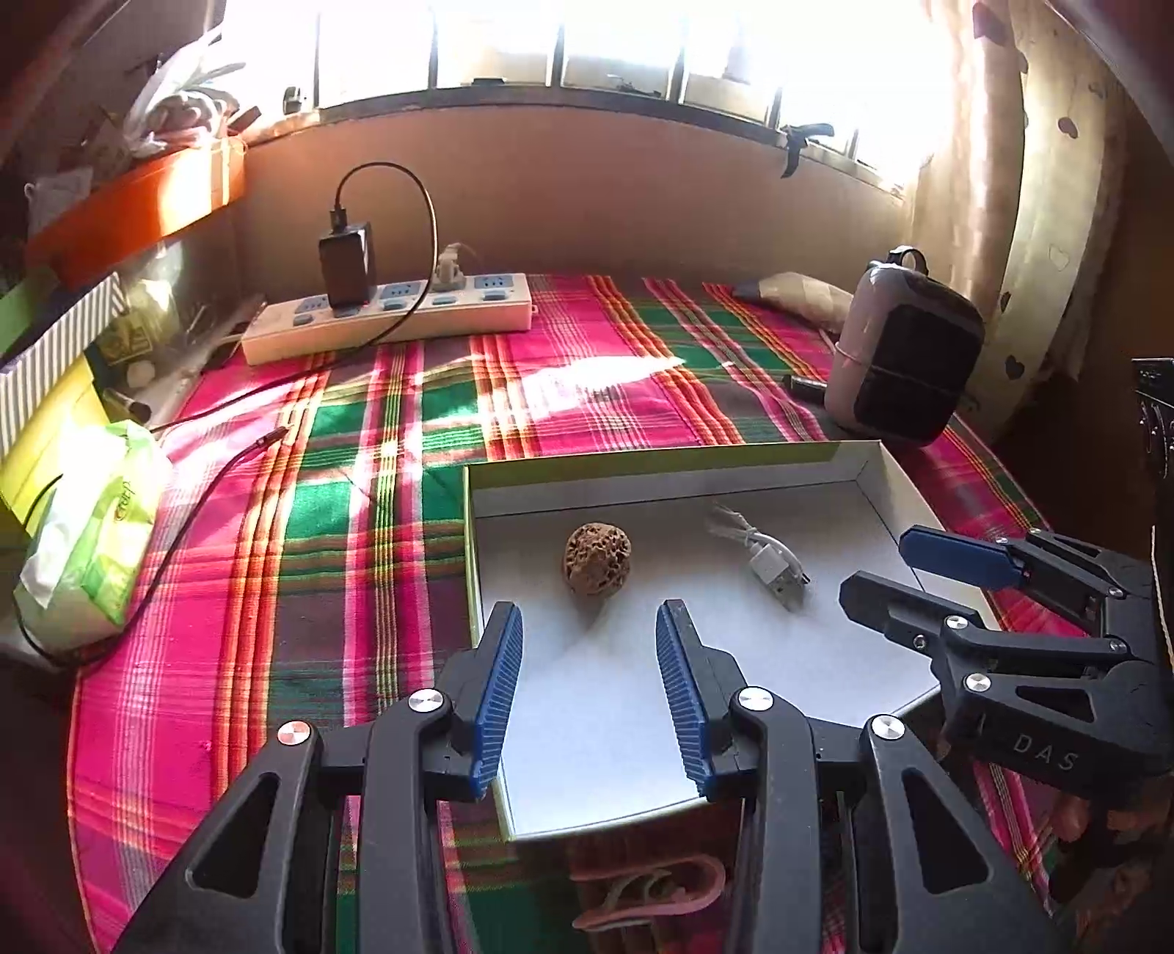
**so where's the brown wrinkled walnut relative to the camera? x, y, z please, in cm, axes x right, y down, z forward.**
(0.4, 2.4, 17.2)

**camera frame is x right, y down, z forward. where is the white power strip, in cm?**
(-7.5, -15.3, 32.7)

